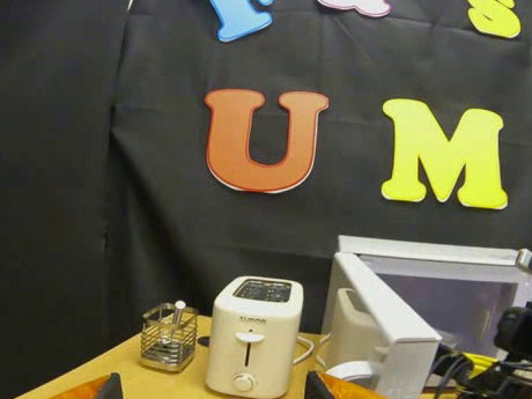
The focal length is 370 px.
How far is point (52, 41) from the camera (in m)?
0.76
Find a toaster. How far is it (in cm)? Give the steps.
Pixel: (259, 303)
Edge pixels: (212, 331), (296, 342)
Size in the image = sqrt((296 - 212)**2 + (342 - 331)**2) = 85 px
Physical size ~ 11.4 cm
Distance = focal length * physical size / size in the image = 370 * 11.4 / 85 = 49.6 cm
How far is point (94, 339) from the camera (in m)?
0.96
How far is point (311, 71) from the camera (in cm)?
89.0
